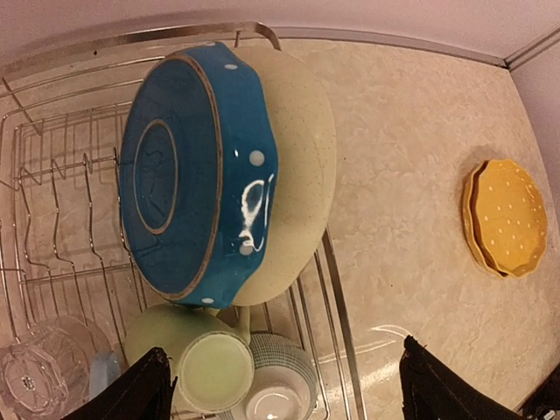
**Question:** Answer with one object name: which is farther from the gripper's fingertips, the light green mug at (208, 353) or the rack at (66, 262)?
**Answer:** rack

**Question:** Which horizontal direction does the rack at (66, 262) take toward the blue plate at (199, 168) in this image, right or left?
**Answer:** right

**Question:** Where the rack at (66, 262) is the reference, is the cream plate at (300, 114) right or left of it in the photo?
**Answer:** right

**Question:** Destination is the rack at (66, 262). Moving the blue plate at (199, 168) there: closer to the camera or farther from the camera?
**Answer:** farther

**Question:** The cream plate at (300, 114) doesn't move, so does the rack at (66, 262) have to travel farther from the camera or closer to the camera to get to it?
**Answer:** closer

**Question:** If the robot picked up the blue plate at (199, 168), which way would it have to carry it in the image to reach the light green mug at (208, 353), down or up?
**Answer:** down

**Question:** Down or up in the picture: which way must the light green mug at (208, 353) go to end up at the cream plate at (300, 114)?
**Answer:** up

